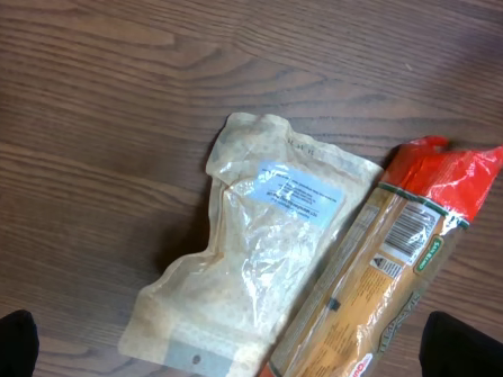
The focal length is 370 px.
Which way do you tap the packet @ 293,185, left or right in this view, to open the gap between it and the printed barcode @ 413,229?
left
Sliding the packet @ 293,185 away from the printed barcode? Push it right or left, as the camera sees it?
left
